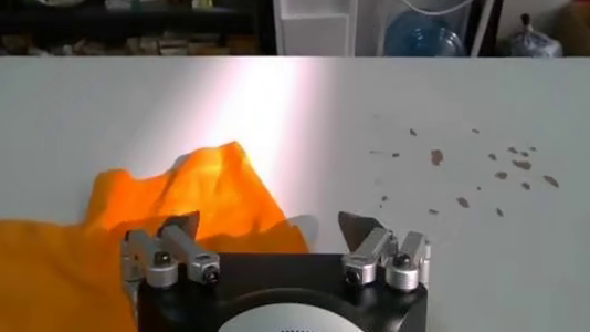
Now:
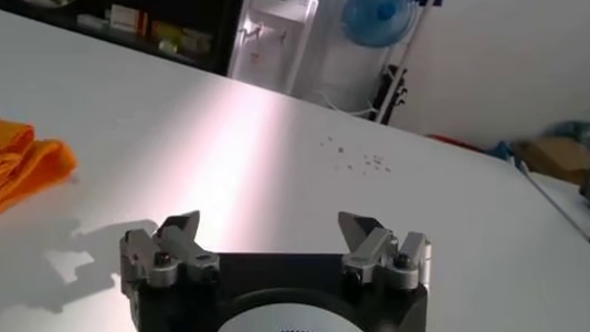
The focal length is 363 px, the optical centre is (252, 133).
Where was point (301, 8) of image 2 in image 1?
out of view
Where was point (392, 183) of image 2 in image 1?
[577, 224]
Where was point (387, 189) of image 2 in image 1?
[569, 253]
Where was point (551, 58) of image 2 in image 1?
out of view
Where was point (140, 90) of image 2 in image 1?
[84, 136]
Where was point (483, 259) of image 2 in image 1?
out of view
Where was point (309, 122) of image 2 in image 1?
[369, 104]
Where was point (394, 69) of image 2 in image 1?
out of view
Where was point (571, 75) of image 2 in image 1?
out of view
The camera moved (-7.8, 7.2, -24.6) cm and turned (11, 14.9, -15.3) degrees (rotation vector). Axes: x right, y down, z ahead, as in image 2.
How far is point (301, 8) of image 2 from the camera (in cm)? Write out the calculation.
Same point in image 1: out of view, so can't triangulate
Estimated depth: about 146.0 cm
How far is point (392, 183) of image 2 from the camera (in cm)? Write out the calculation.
Same point in image 1: (577, 224)
Lens distortion: small
Corrected for the turn = (577, 224) rotated by (-11, -14.9, 15.3) degrees = (417, 346)
Parallax in y = 346 - 183 = 163 px
Pixels from centre = 346 - 133 = 213 px
Depth = (focal length * move down - pixels from centre * move ahead) / parallax = (363 * 7.2 - 213 * (-24.6)) / 163 = (2613.6 - (-5239.8)) / 163 = 7853.4 / 163 = 48.2 cm
